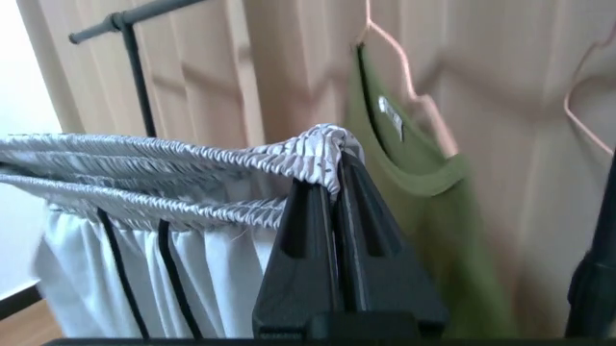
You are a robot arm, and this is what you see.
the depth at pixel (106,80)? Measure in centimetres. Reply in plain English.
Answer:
Somewhere near 80.0 centimetres.
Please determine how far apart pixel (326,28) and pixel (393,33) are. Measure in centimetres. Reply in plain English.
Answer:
Around 10.7 centimetres, point to point.
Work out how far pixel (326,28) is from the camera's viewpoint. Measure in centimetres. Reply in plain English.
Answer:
About 47.3 centimetres from the camera.
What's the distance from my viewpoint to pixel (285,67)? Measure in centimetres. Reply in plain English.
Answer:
Depth: 52.6 centimetres.
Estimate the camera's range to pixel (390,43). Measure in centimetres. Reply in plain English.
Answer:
I'd say 41.5 centimetres.
